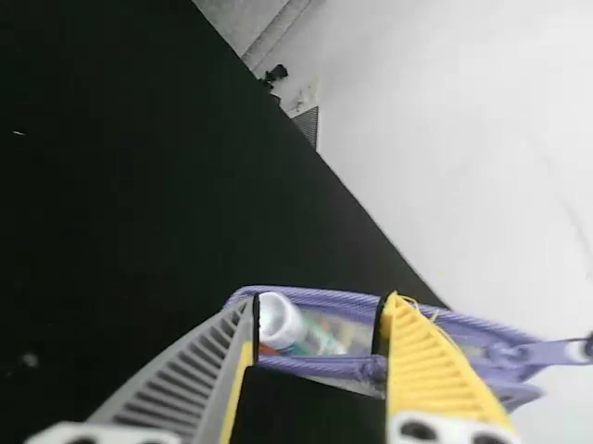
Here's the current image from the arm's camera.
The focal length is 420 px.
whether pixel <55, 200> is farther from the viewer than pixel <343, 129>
Nope.

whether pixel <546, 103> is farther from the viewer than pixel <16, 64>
Yep.

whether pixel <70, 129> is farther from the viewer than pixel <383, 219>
Nope.

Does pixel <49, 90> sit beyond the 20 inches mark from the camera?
Nope.

